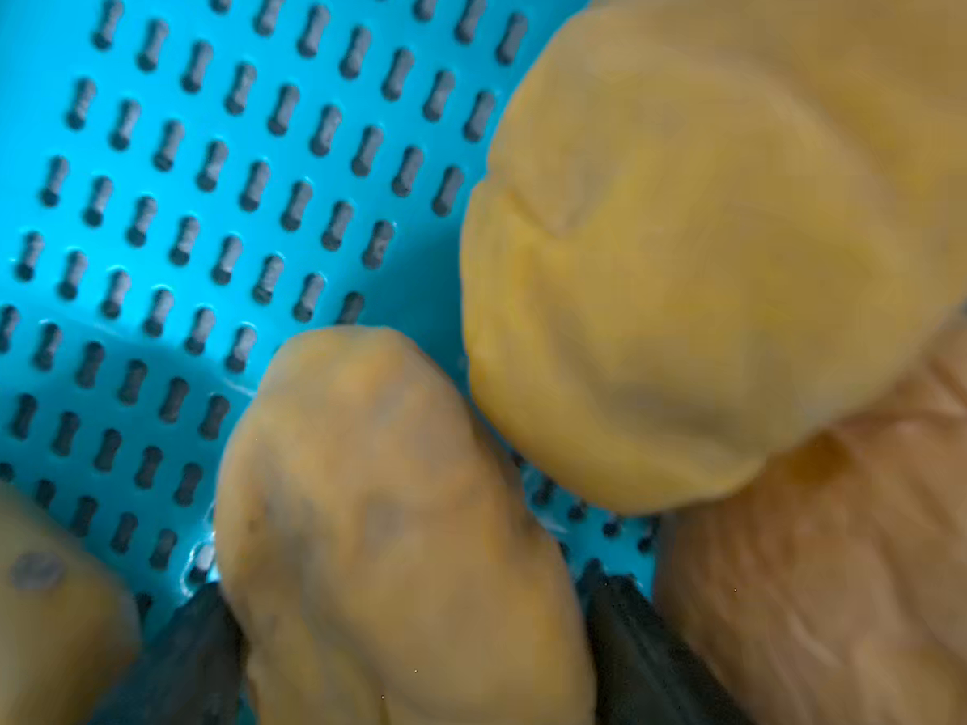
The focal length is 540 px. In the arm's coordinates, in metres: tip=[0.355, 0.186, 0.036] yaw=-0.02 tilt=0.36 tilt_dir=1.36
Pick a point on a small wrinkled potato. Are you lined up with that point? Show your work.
Small wrinkled potato: at (393, 485)
Where the gripper would land: (418, 604)
Gap right in the image ≈ -0.005 m
Gap up in the image ≈ 0.032 m
Image right, in the arm's axes = (cos(yaw), sin(yaw)) = (cos(-0.02), sin(-0.02)) = (1.000, -0.020)
Image up, in the arm's axes = (-sin(yaw), cos(yaw)) = (0.020, 1.000)
Move = gap right · image right + gap up · image up = -0.005 · (1.000, -0.020) + 0.032 · (0.020, 1.000) = (-0.004, 0.032) m
Target = tip + move = (0.355, 0.186) + (-0.004, 0.032) = (0.351, 0.218) m
Distance to move = √((-0.004)² + 0.032²) = 0.032 m
Lined up (within 0.02 m)? 0.032 ≥ 0.02, so no
